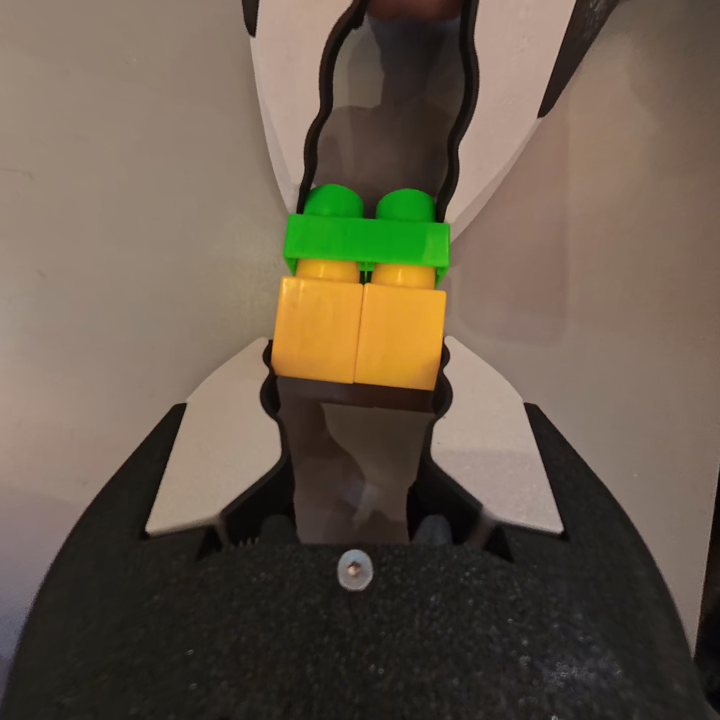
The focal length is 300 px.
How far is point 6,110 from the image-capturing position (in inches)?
6.06

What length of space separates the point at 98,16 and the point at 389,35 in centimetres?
15.3

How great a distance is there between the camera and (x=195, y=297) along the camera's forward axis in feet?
0.48

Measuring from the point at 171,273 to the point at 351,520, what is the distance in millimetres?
145

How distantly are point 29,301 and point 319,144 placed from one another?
6.33 inches

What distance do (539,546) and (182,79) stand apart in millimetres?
240

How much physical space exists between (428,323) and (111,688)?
0.360 ft

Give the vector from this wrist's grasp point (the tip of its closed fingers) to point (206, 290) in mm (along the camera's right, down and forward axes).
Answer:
(-74, -24, 3)

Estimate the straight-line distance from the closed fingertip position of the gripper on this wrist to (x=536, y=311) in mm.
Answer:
87

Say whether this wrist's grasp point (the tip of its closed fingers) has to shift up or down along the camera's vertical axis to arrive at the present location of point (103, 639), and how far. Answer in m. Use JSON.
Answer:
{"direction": "down", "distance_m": 0.051}

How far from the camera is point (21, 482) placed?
0.14m

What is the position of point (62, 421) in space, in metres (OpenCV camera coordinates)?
(-0.139, 0.029, 0.141)

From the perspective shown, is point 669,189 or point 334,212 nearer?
point 334,212

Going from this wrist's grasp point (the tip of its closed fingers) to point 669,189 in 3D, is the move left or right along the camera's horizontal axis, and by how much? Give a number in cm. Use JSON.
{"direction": "right", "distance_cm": 15.5}

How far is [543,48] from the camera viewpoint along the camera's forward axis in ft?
0.29

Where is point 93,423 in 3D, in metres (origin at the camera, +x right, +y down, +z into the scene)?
(-0.124, 0.029, 0.141)

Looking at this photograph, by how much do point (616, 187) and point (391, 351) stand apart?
0.15 metres

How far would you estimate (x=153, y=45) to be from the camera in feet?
0.52

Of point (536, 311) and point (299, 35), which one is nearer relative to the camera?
point (299, 35)

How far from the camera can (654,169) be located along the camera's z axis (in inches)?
5.96

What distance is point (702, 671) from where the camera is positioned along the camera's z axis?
133 millimetres

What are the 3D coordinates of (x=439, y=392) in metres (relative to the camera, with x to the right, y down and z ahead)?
(0.027, 0.011, 0.101)

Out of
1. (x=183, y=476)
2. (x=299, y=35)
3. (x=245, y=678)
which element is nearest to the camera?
(x=245, y=678)

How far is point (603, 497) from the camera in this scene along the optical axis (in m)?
0.06

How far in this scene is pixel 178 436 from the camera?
7.8cm

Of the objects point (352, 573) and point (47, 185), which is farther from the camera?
point (47, 185)

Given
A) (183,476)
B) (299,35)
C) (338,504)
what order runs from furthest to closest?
(338,504)
(299,35)
(183,476)
